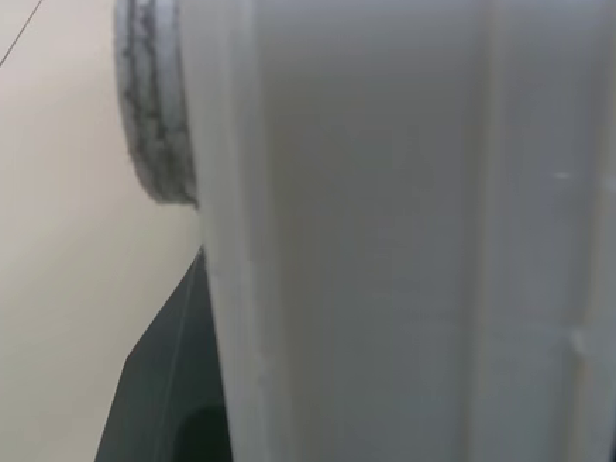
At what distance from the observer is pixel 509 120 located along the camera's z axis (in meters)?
0.059

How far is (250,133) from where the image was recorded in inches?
2.28

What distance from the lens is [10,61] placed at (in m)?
0.494

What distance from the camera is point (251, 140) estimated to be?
5.8 centimetres

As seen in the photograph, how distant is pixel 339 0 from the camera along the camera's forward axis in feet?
0.181

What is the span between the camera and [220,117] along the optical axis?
0.057 metres

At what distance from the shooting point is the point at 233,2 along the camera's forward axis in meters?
0.054

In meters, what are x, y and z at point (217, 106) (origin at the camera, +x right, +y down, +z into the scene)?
(-0.009, -0.013, 0.057)

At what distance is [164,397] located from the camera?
63 millimetres

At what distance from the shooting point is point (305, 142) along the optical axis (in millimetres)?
59
